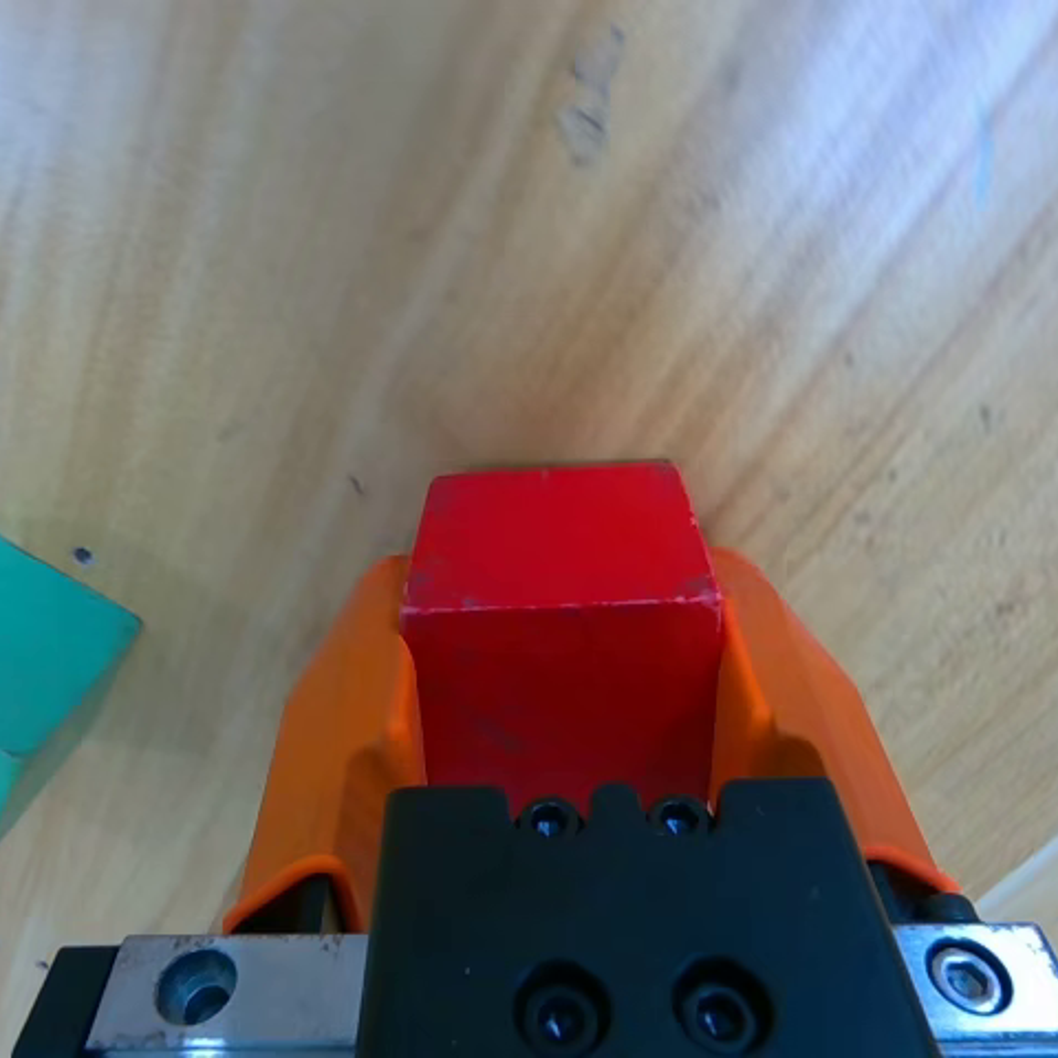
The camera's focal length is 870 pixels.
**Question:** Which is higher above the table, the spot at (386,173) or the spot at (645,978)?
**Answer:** The spot at (645,978) is higher.

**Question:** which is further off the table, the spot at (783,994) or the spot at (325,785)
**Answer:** It's the spot at (783,994).

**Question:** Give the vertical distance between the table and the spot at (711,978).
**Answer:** It's 9 cm up.

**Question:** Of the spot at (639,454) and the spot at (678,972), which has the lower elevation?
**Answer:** The spot at (639,454) is lower.

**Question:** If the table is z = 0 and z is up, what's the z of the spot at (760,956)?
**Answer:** Its height is 9 cm.

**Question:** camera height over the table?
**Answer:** The camera is at 13 cm.

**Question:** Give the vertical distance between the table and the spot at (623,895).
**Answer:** It's 8 cm up.

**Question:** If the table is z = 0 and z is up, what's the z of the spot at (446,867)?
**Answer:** Its height is 8 cm.

